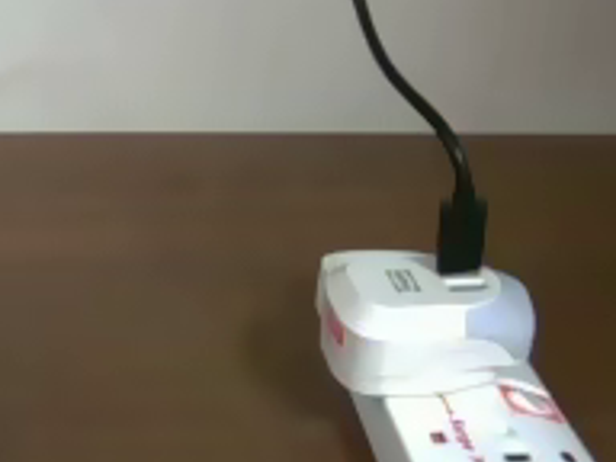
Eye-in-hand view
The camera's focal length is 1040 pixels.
* **deeper object, point (559, 104) vs point (222, 178):** Point (559, 104)
* **point (120, 149) depth value:** 59 centimetres
* **camera range to point (113, 447):** 37 centimetres
* **point (33, 222) range from camera:** 50 centimetres
* **depth at point (559, 91):** 67 centimetres
* **direct distance point (222, 178)–point (33, 222):** 12 centimetres
* **range to point (232, 332):** 44 centimetres
